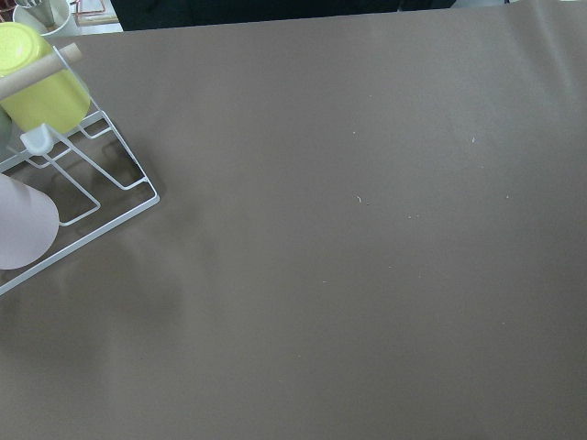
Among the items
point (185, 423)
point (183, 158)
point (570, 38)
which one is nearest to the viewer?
point (185, 423)

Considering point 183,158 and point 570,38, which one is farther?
point 570,38

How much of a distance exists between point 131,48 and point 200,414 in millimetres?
440

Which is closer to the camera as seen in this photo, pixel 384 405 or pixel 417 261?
pixel 384 405

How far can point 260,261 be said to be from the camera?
45.9 centimetres

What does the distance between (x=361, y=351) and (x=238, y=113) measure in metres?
0.308

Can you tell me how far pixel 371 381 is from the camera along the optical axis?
1.400ft

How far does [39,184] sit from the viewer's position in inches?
18.61

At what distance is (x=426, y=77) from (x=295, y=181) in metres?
0.225

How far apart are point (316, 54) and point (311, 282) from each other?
0.296 meters

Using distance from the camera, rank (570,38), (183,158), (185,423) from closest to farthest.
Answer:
(185,423) → (183,158) → (570,38)

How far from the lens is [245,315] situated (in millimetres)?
440

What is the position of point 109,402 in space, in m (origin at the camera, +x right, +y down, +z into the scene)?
(-0.176, 0.173, 0.408)

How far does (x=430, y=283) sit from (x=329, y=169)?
171mm

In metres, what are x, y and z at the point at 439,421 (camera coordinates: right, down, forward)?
(0.143, 0.195, 0.418)

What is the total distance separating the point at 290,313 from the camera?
17.47 inches

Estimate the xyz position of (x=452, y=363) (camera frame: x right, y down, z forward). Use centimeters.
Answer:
(16.2, 14.4, 43.6)

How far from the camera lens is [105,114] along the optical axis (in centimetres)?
49.8

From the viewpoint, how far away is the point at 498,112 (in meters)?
0.537

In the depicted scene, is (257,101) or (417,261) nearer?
(417,261)

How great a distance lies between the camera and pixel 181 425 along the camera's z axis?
40.5 cm

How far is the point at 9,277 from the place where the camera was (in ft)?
1.440
